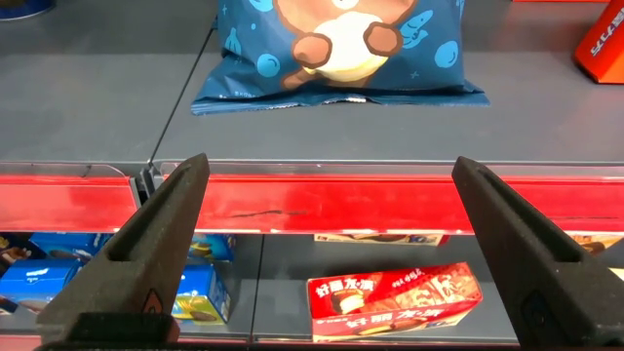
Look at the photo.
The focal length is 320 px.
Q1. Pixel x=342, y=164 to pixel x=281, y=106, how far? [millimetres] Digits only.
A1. 67

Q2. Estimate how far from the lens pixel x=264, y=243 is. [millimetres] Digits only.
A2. 577

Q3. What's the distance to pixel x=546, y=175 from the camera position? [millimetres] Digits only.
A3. 189

